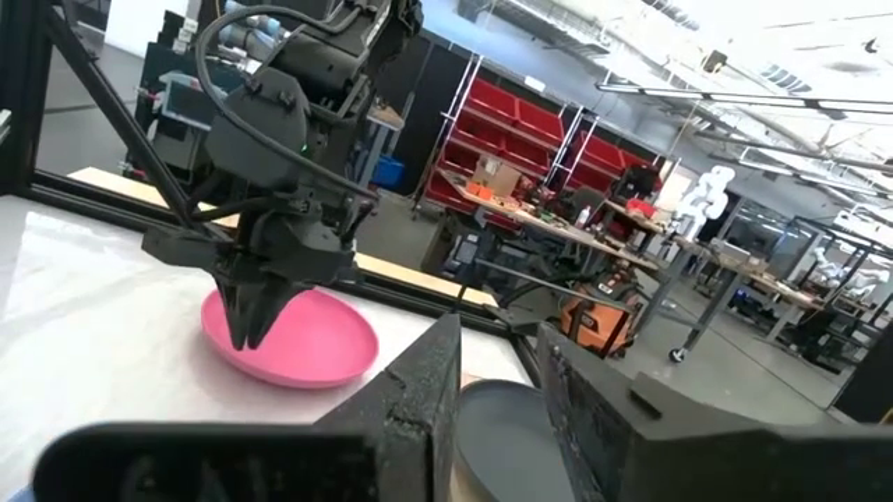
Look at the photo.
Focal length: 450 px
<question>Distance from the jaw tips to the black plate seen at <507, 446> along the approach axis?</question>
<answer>about 22.6 centimetres</answer>
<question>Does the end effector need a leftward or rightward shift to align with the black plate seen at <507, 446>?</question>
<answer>right</answer>
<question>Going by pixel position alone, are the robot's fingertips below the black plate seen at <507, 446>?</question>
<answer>no</answer>
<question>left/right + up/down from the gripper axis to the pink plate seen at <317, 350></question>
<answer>15.8 centimetres to the left / 22.2 centimetres down</answer>
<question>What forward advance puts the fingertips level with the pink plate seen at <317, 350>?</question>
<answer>about 33.6 centimetres</answer>
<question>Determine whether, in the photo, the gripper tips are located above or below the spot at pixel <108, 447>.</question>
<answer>above</answer>
